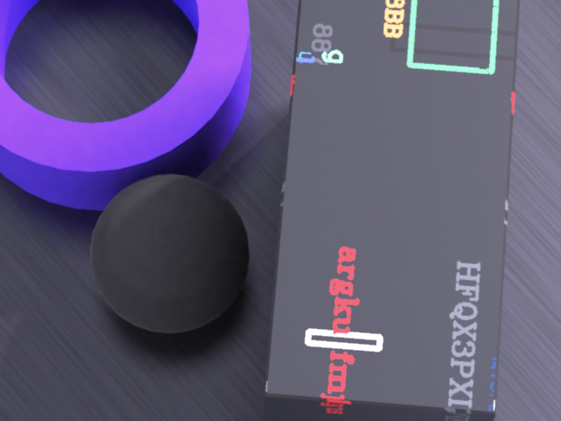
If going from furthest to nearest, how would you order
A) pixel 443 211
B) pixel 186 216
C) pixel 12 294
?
pixel 12 294 > pixel 186 216 > pixel 443 211

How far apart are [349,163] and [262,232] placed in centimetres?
20.6

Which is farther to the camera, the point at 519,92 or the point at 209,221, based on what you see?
the point at 519,92

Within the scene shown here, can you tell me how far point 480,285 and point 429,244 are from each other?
0.018 metres

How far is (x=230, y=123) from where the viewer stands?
81.0cm

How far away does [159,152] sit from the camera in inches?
30.53

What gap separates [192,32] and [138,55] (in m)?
0.022

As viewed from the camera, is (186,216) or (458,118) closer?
(458,118)

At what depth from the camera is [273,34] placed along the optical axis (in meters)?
0.839

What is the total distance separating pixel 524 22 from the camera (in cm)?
84.0

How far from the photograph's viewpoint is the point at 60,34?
2.754 ft

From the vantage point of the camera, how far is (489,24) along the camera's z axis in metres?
0.626

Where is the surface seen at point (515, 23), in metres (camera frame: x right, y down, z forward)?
(0.067, -0.053, 0.626)

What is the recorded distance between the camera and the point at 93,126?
2.553 feet

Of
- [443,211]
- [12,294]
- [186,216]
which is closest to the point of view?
[443,211]

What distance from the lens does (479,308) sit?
602 millimetres

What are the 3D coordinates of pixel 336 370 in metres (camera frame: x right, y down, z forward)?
(0.015, 0.043, 0.597)

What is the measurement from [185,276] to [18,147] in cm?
7.7

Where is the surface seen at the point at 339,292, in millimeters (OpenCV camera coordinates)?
(16, 22, 603)

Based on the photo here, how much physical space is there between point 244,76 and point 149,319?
0.098 metres

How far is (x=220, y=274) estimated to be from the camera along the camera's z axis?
0.765 m

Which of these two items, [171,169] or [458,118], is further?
[171,169]

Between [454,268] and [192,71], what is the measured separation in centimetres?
20.6
